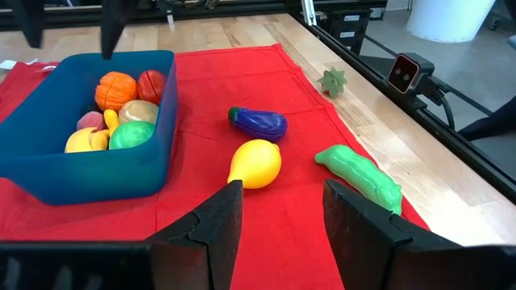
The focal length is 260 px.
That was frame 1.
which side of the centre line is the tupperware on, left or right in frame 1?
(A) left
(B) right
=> A
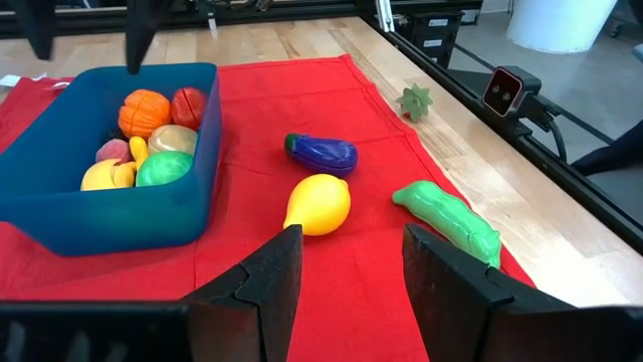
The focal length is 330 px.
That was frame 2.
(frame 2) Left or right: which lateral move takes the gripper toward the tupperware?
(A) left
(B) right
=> A
